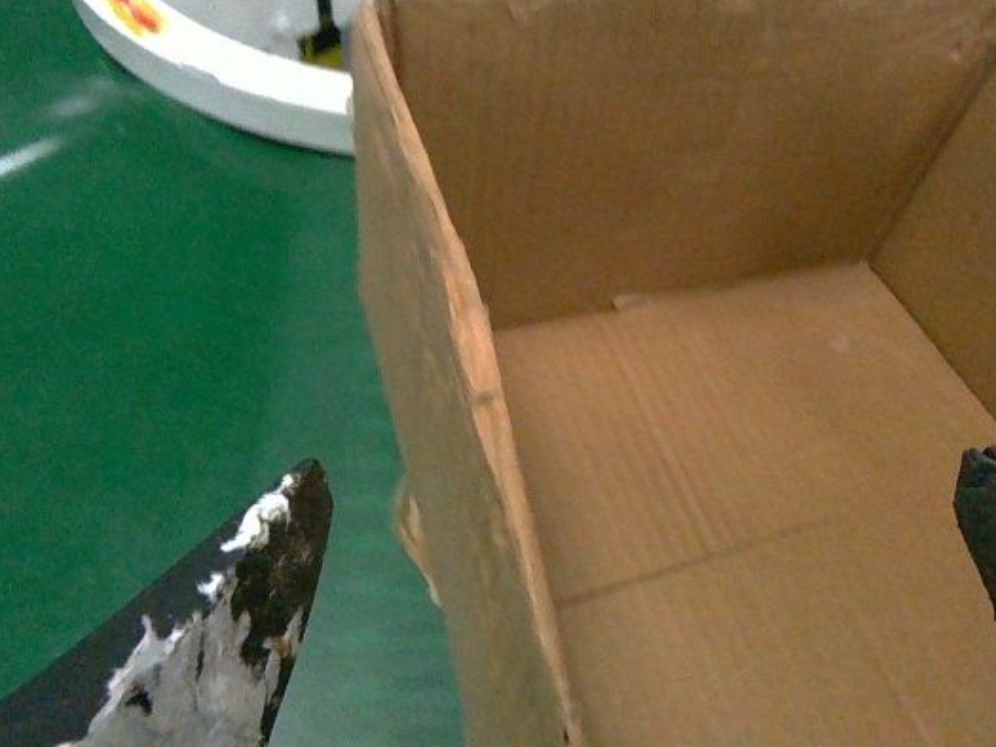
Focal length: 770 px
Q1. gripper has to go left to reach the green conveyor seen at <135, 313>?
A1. Yes

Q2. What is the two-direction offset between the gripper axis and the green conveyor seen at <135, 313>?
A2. Left by 23.9 cm and down by 13.0 cm

